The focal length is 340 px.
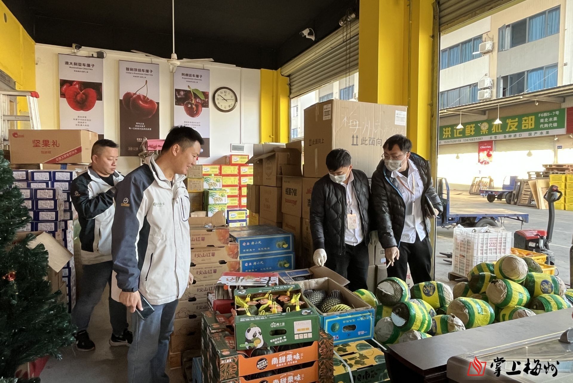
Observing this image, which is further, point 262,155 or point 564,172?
point 564,172

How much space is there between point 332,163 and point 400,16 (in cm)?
258

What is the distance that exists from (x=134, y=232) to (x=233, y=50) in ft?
22.3

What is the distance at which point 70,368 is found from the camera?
226cm

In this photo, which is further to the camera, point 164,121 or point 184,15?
point 164,121

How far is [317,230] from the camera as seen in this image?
233 centimetres

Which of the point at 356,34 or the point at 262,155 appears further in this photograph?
the point at 356,34

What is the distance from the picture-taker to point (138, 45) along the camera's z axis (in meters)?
6.76

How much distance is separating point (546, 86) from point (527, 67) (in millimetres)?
924

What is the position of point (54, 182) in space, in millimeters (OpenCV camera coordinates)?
(-1888, -70, 2779)

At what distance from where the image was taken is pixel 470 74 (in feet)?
40.3

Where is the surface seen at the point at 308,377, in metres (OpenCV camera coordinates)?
(0.08, 0.68, 1.26)

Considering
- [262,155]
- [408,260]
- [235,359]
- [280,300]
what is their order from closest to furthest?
[235,359] → [280,300] → [408,260] → [262,155]

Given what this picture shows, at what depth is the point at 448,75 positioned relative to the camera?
13.0m

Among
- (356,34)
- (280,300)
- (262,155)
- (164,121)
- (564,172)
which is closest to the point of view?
(280,300)

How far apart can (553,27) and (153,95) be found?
35.4 ft

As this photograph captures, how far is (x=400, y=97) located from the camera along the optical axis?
390 centimetres

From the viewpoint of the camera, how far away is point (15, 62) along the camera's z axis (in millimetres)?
5047

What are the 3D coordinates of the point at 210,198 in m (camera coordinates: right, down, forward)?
(-1.42, 0.14, 6.43)

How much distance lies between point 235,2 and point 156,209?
501cm

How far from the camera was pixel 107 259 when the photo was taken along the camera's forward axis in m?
2.49

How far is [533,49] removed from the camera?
10.3 metres

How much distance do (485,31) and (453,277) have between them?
34.1 feet
